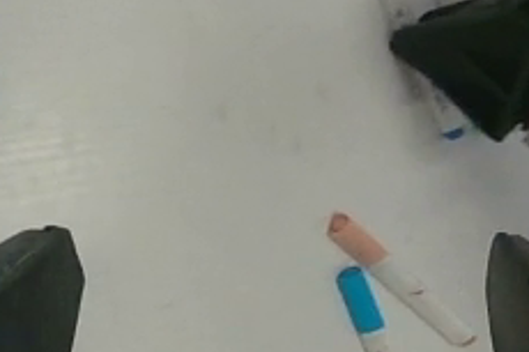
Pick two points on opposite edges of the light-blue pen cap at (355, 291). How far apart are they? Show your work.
True size: about 3.3 cm
Endpoints: (346, 267), (372, 331)
Size in pixels = sqrt((372 - 346)^2 + (331 - 267)^2) = 69 px
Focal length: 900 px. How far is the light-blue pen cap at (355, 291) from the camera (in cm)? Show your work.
Depth = focal length * true size / size in pixels = 900 * 3.3 / 69 = 43.0 cm
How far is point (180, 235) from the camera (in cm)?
34.5
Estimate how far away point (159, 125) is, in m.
0.343
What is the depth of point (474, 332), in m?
0.493
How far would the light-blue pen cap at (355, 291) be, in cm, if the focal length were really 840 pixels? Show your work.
Depth = focal length * true size / size in pixels = 840 * 3.3 / 69 = 40.2 cm
